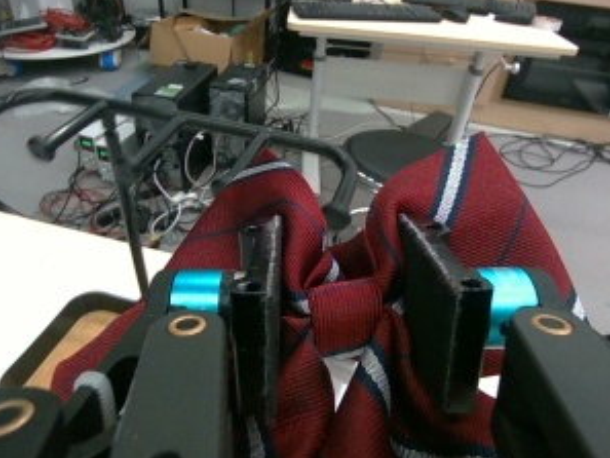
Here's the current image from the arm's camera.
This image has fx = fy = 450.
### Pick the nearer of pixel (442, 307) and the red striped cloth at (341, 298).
pixel (442, 307)

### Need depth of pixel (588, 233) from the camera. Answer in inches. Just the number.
68

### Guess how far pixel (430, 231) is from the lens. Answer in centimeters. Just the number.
9

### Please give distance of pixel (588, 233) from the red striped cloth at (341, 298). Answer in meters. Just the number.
1.94

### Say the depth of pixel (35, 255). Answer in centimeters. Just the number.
40

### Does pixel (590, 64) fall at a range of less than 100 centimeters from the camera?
no

